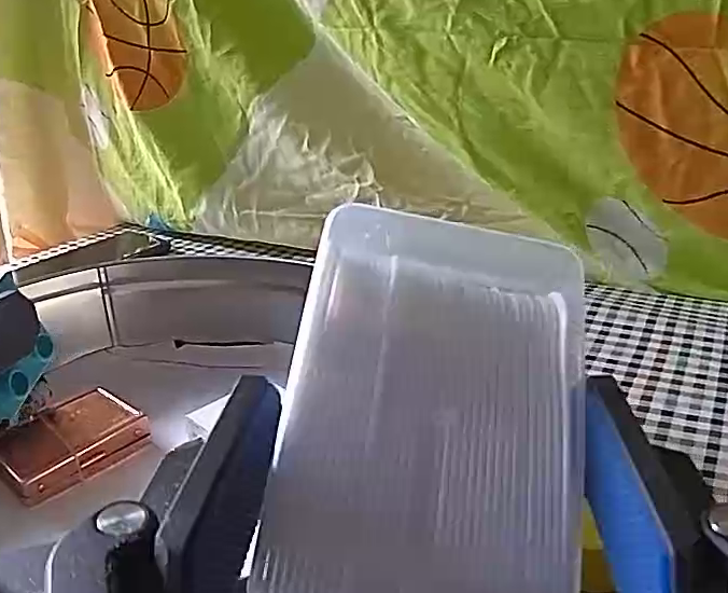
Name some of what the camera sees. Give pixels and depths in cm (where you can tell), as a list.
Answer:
- copper-coloured box (71,447): 27.1 cm
- clear plastic box (427,437)

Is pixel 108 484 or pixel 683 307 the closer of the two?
pixel 108 484

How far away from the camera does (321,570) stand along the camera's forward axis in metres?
0.09

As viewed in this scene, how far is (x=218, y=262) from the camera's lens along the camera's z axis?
0.38 meters

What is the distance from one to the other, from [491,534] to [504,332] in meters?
0.03

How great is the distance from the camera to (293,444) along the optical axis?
0.335 feet

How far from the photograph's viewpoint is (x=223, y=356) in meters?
0.38

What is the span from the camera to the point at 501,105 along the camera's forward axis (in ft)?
1.49

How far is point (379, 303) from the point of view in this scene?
0.11m

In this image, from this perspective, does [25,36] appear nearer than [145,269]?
No

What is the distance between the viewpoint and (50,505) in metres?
0.26

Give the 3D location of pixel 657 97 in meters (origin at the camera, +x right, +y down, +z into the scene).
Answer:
(0.195, -0.130, 0.396)

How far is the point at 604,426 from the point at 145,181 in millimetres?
585

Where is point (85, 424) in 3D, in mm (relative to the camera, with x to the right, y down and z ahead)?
(-130, 62, 287)

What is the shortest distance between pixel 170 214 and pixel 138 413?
0.35 meters

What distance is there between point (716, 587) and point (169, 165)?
58.3 cm

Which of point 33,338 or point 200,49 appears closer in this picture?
point 33,338

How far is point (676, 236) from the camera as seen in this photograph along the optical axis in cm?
43.8
